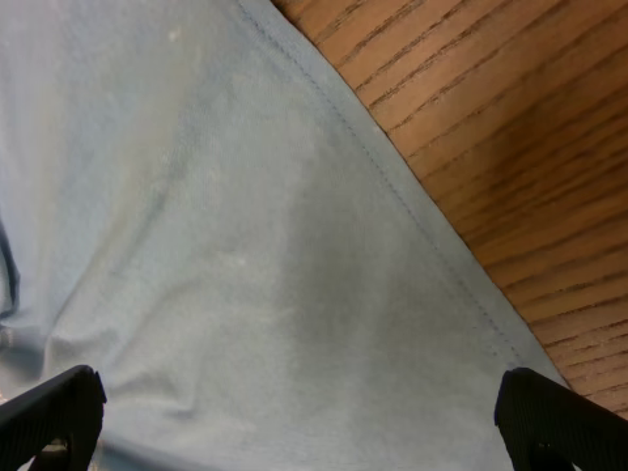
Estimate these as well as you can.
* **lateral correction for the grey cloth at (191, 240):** left
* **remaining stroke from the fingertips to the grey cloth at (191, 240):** 4.1 in
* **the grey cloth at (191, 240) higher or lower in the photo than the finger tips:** higher
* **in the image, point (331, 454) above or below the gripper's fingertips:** below
